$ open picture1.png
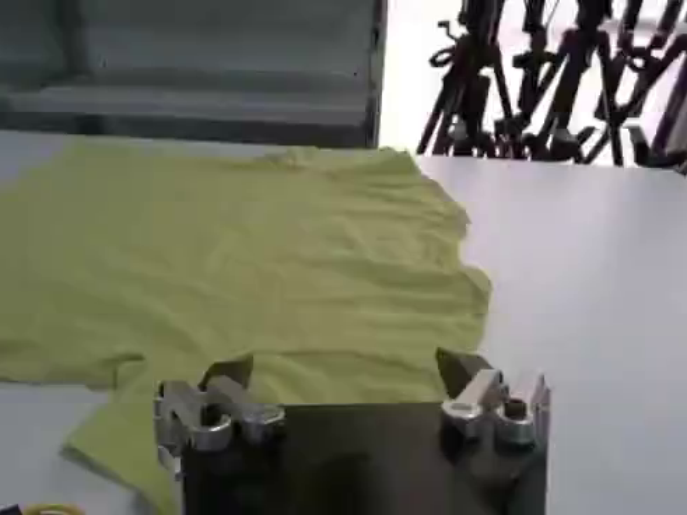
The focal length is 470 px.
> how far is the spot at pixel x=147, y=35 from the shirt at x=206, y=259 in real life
About 129.5 cm.
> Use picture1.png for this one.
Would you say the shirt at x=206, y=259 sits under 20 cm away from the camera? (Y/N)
N
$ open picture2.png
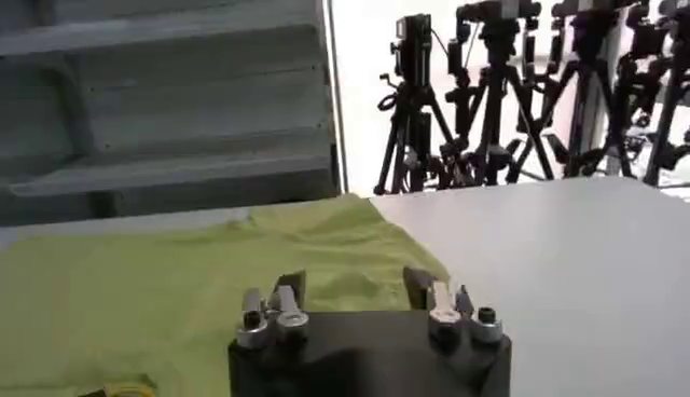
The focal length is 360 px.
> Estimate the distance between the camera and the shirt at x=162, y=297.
Around 32.2 cm.
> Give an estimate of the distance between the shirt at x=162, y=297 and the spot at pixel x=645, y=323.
Just about 38.3 cm.
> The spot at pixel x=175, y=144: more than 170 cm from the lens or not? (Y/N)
N
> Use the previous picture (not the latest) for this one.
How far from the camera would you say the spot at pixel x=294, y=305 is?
That's 34.6 cm.
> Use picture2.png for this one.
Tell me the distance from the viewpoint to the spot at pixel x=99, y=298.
Roughly 33.0 cm.
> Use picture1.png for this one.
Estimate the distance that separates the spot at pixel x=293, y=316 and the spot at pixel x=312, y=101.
Straight line: 93.5 cm.
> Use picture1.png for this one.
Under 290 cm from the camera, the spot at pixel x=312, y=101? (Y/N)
Y
